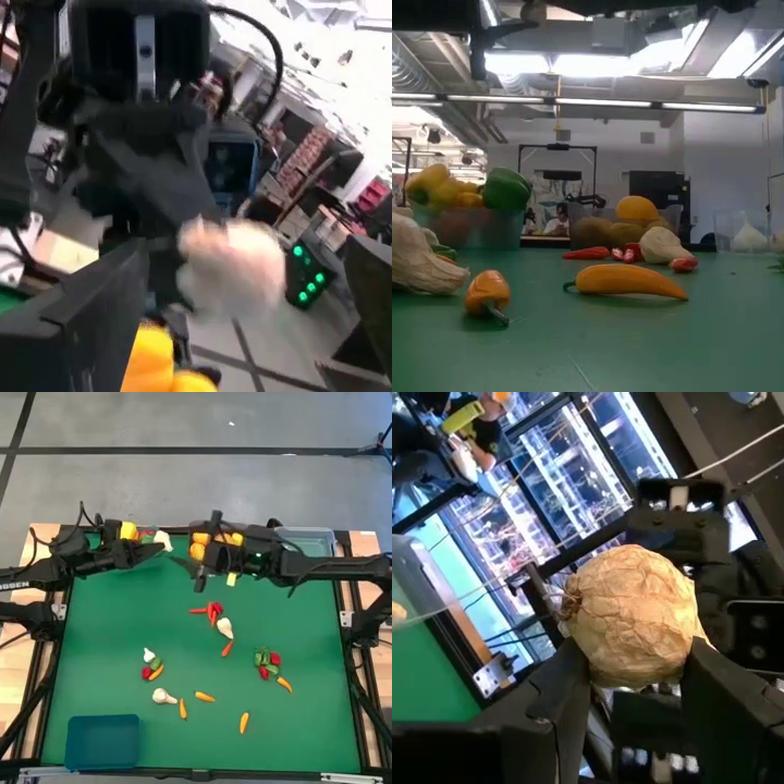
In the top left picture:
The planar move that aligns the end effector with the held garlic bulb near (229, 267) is 2 millimeters left and 12 millimeters down.
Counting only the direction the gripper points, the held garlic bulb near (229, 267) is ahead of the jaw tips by 11 millimeters.
